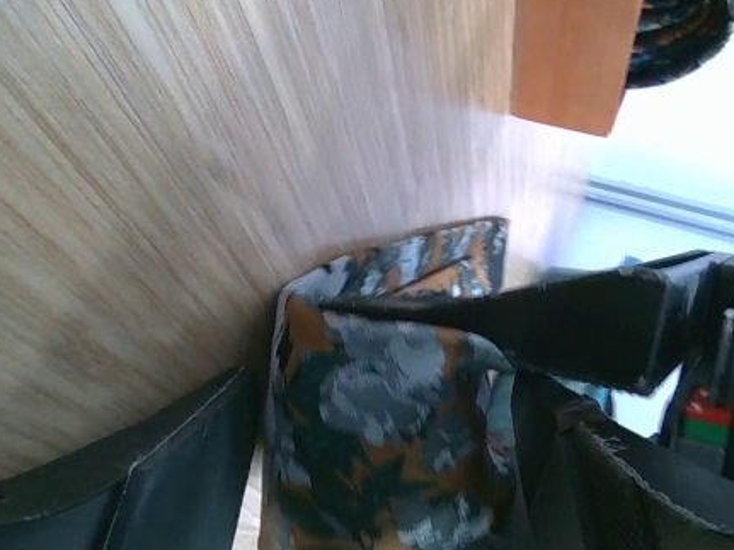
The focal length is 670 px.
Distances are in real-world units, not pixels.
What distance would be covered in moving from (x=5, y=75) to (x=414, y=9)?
125mm

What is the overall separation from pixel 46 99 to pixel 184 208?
0.112 ft

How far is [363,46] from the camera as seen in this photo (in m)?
0.16

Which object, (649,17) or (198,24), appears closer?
(198,24)

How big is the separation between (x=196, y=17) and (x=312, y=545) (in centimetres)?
9.6

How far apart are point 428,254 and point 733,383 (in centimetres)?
14.5

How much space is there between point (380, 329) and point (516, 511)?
0.172 ft

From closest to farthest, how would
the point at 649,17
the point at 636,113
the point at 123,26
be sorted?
1. the point at 123,26
2. the point at 649,17
3. the point at 636,113

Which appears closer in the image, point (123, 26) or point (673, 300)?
point (123, 26)

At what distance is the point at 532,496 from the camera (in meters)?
0.13

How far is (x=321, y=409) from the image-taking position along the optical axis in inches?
4.81

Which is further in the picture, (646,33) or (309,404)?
(646,33)

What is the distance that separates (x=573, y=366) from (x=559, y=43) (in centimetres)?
19.6

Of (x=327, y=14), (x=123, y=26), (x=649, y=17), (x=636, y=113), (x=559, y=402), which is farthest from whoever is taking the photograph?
(x=636, y=113)

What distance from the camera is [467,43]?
0.23 meters

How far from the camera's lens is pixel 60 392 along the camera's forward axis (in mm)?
101

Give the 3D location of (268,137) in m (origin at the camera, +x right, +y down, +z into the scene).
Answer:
(-0.019, -0.027, 0.133)

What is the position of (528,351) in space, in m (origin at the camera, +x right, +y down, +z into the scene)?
(0.032, 0.015, 0.130)

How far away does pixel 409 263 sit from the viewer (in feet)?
0.76

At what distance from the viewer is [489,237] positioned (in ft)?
1.10

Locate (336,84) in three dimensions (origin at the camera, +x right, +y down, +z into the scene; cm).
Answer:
(-0.7, -4.3, 15.3)

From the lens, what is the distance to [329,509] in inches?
4.91

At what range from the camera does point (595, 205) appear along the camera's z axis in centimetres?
84.7
